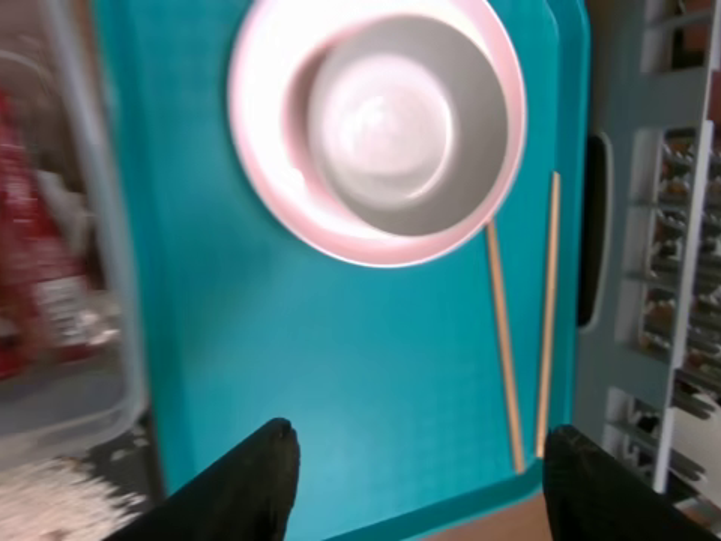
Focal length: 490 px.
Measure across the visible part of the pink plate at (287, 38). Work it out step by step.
Physical size ≈ 18.5 cm
Edges: (233, 133), (524, 133)
Size in the image = 524 - 233 = 291 px
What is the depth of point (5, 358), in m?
0.202
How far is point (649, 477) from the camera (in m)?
0.358
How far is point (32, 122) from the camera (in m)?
0.241
